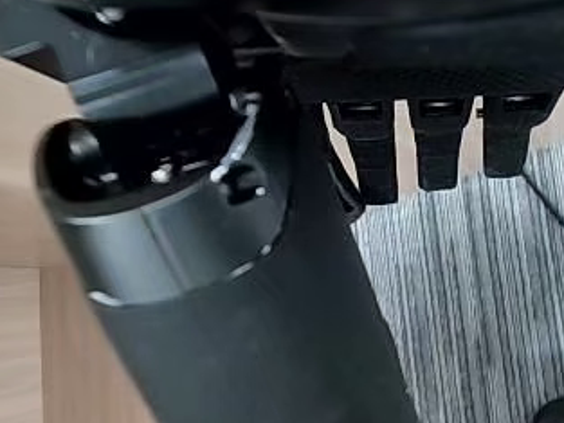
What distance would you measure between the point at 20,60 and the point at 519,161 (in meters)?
0.113

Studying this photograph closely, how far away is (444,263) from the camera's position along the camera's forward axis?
608 millimetres

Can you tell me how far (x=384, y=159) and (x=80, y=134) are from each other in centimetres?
7.8

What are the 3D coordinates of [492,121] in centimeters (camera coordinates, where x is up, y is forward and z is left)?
(2.0, 11.6, -4.7)

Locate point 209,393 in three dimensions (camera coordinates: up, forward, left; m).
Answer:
(-0.024, 0.074, 0.009)

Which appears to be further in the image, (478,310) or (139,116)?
(478,310)

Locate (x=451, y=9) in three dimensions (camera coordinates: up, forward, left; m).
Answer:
(0.019, 0.051, -0.016)

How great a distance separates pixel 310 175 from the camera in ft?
0.234

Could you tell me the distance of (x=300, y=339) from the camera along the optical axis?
7.2 cm

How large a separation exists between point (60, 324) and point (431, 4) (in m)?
0.727

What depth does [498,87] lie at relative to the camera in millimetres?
70

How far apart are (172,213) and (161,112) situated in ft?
0.040

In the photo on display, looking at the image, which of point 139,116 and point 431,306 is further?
point 431,306

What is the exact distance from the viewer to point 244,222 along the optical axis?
6.6cm

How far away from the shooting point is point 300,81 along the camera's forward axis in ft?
0.231

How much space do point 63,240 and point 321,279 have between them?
0.031 metres

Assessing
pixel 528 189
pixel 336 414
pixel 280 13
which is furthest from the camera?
pixel 528 189

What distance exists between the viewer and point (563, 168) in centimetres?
55.9

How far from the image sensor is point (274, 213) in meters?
0.067

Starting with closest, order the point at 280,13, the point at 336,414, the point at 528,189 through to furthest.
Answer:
the point at 280,13 → the point at 336,414 → the point at 528,189

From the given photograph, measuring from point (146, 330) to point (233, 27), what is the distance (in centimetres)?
3.8

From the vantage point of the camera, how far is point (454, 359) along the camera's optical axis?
59.1 cm

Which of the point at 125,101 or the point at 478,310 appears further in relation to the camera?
the point at 478,310
